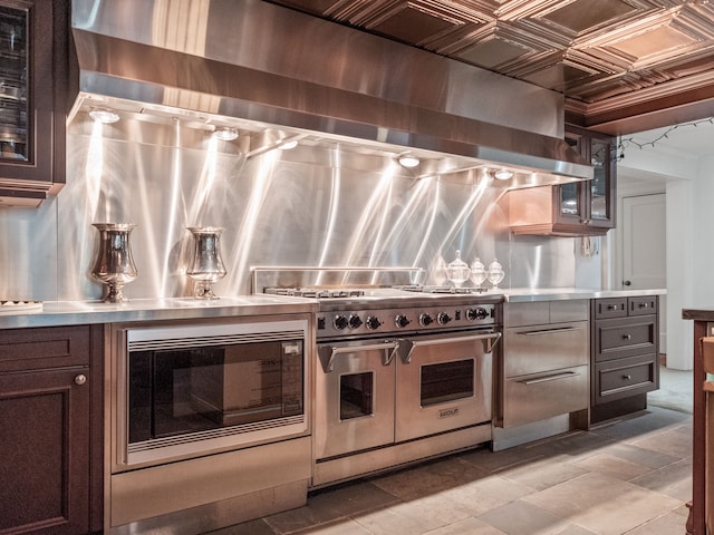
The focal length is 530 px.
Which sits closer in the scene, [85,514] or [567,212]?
[85,514]

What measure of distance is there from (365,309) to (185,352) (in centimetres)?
87

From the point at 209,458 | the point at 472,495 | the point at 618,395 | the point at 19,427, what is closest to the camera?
the point at 19,427

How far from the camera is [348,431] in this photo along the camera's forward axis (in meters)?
2.52

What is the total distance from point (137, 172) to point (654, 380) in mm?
3804

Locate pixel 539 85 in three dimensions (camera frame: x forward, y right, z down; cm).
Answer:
(375, 128, -128)

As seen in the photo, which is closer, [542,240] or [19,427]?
[19,427]

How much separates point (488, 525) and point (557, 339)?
4.87 ft

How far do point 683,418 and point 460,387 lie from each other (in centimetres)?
204

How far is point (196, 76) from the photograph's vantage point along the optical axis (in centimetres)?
217

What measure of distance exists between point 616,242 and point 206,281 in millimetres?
5918

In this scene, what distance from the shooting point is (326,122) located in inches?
94.0

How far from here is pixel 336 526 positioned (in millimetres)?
2201

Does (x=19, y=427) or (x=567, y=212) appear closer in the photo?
(x=19, y=427)

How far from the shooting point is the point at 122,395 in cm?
195

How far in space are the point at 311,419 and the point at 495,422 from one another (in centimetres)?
126

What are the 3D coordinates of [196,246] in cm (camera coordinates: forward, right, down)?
(264, -79, -10)

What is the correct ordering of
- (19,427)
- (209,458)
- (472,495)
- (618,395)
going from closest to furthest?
(19,427)
(209,458)
(472,495)
(618,395)

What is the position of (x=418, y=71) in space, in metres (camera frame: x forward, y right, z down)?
(3.18, 0.37, -1.16)

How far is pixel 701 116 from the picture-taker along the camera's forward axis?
3.78 m

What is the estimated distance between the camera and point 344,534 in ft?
7.00

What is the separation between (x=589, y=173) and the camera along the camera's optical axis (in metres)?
3.52

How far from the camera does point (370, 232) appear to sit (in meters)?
3.39
